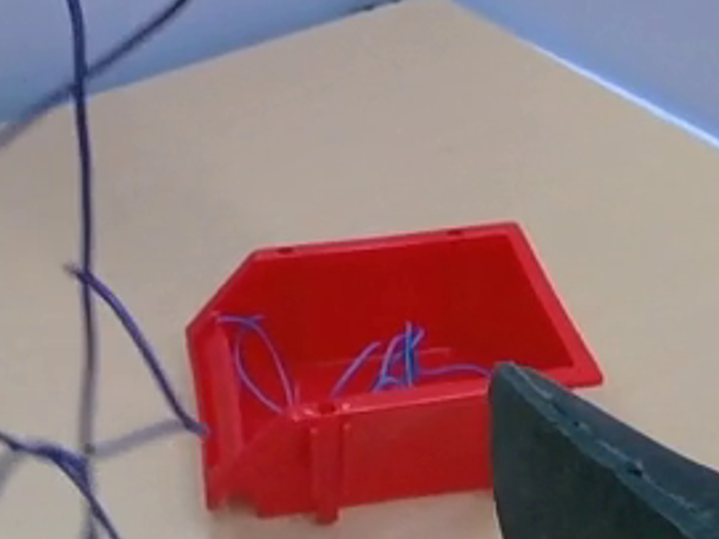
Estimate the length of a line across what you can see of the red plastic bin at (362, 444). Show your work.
Real size ≈ 18.7 cm
Opposite edges: (196, 396), (589, 352)
Size in pixels = √((589 - 196)² + (396 - 352)²) = 395 px
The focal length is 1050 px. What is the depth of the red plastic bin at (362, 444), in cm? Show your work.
Depth = focal length × real size / size in pixels = 1050 × 18.7 / 395 = 49.7 cm
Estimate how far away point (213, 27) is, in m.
0.925
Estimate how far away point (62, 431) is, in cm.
55.4
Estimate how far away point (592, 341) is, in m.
0.585
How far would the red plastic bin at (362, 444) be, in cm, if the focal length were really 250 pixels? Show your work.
Depth = focal length × real size / size in pixels = 250 × 18.7 / 395 = 11.8 cm
